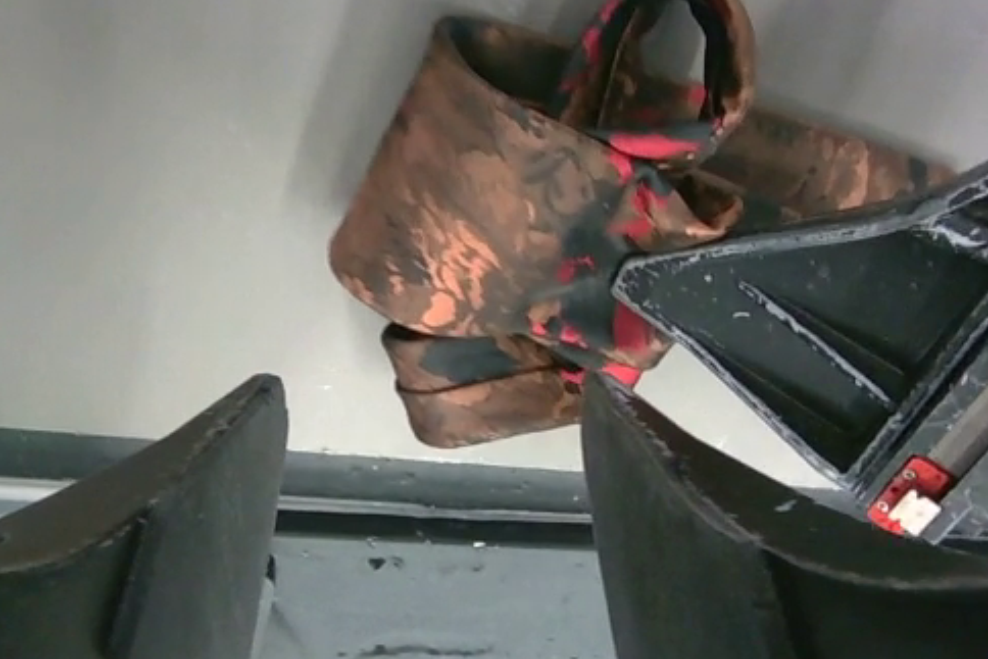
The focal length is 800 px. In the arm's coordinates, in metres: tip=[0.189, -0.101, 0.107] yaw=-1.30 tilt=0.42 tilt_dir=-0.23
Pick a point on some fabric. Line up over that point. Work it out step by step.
Fabric: pixel (539, 162)
Spot straight below the gripper: (376, 234)
Offset right in the picture ≈ 0.036 m
Offset up in the picture ≈ 0.025 m
Picture right, in the arm's axes = (cos(yaw), sin(yaw)) = (cos(-1.30), sin(-1.30)) = (0.267, -0.964)
Picture up, in the arm's axes = (-sin(yaw), cos(yaw)) = (0.964, 0.267)
Move = offset right · picture right + offset up · picture up = 0.036 · (0.267, -0.964) + 0.025 · (0.964, 0.267) = (0.034, -0.028) m
Goal = tip + move = (0.189, -0.101) + (0.034, -0.028) = (0.223, -0.129) m
Length of the move = √(0.034² + (-0.028)²) = 0.044 m
Lined up before the move (within 0.02 m)? 0.044 ≥ 0.02, so no
